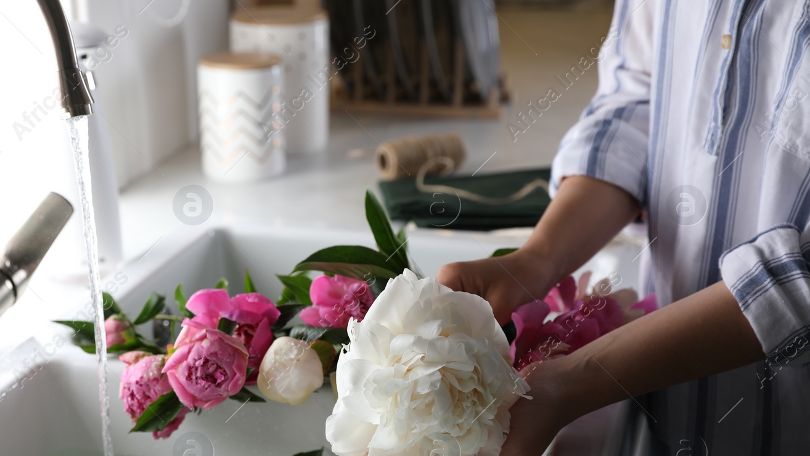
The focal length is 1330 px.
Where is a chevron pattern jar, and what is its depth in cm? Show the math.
Pixel: (241, 116)
Opposite edges: (237, 53), (244, 181)
Size in the image = √((244 − 237)² + (181 − 53)²) = 128 px
True size ≈ 16.4 cm
Distance from the camera = focal length × true size / size in the image = 1330 × 16.4 / 128 = 170.4 cm
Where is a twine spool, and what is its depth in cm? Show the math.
Pixel: (420, 155)
Opposite edges: (375, 162), (466, 148)
Size in the image = √((466 − 375)² + (162 − 148)²) = 92 px
True size ≈ 11.7 cm
Distance from the camera = focal length × true size / size in the image = 1330 × 11.7 / 92 = 169.1 cm
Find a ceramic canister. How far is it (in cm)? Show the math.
Pixel: (296, 66)
Opposite edges: (272, 6), (323, 149)
Size in the image = √((323 − 272)² + (149 − 6)²) = 152 px
True size ≈ 21.1 cm
Distance from the camera = focal length × true size / size in the image = 1330 × 21.1 / 152 = 184.6 cm
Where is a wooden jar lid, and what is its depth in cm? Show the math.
Pixel: (280, 15)
Opposite edges: (231, 16), (326, 14)
Size in the image = √((326 − 231)² + (16 − 14)²) = 95 px
True size ≈ 13.4 cm
Distance from the camera = focal length × true size / size in the image = 1330 × 13.4 / 95 = 187.6 cm
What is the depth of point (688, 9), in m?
1.14
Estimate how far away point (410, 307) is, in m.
0.96
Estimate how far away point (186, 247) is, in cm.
138.7
